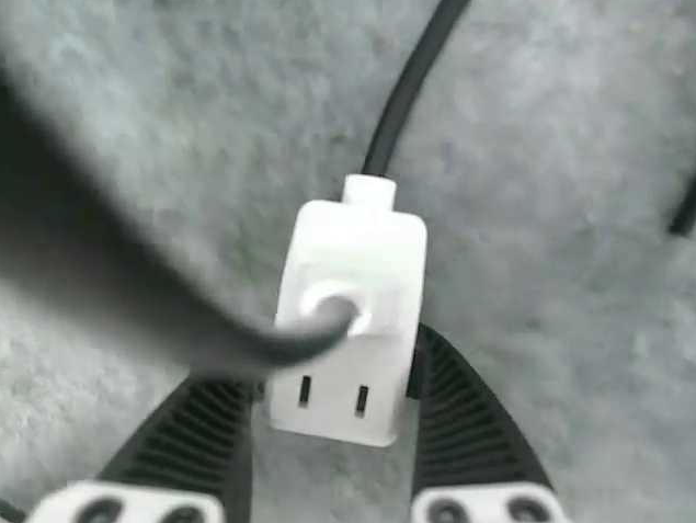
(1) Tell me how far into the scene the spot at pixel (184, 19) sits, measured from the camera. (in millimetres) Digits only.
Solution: 141
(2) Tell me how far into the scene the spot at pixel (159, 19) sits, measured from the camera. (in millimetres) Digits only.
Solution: 142
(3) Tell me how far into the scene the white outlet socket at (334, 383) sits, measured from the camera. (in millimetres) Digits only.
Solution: 109
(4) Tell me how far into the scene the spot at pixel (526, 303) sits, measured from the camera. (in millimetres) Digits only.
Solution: 131
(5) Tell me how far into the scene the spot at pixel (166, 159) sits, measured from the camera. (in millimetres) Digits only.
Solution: 146
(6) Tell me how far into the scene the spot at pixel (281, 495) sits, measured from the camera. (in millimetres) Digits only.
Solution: 154
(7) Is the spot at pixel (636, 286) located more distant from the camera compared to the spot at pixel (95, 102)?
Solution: No.
